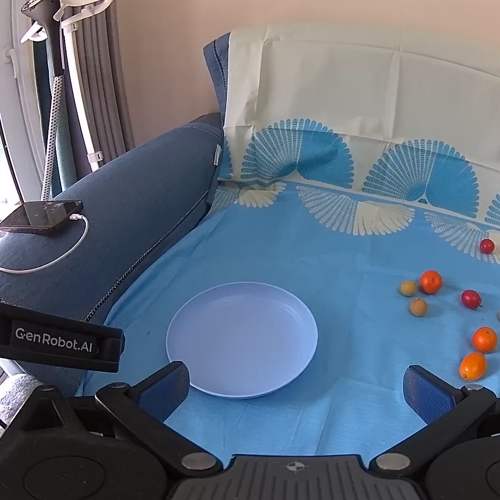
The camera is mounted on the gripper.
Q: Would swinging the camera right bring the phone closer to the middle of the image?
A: no
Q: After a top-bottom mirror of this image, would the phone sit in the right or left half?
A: left
